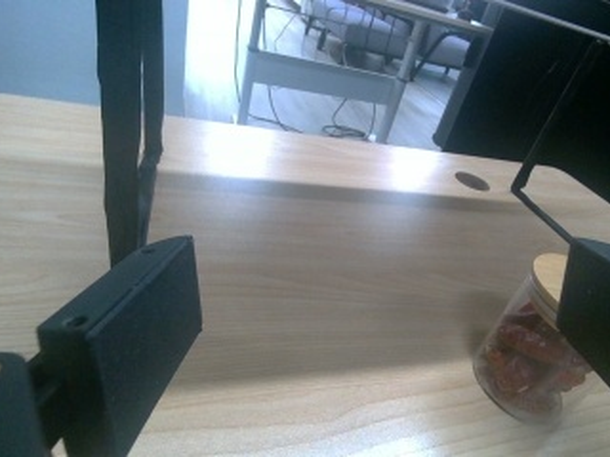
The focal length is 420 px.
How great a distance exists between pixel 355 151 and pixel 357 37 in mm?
3121

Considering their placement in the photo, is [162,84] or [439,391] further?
[162,84]

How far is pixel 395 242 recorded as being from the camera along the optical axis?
32.1 cm

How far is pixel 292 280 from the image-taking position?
0.260 m

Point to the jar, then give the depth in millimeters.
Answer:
(523,358), 194 millimeters

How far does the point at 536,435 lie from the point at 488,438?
2.8 cm

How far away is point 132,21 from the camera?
14.1 centimetres

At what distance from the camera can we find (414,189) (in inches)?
16.13

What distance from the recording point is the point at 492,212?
406 millimetres

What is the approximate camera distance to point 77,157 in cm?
32.5

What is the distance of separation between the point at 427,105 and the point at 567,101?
3057mm

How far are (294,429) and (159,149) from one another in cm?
25.4

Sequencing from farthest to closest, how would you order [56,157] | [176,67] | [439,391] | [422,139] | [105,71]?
1. [422,139]
2. [176,67]
3. [56,157]
4. [439,391]
5. [105,71]

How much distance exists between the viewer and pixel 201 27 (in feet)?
10.476

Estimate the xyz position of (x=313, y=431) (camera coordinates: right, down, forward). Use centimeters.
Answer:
(0.4, 8.8, 17.9)

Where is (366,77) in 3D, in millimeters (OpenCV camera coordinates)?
(289, -701, 1902)

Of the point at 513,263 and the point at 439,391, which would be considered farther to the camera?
the point at 513,263

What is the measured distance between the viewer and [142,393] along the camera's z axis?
0.238 ft
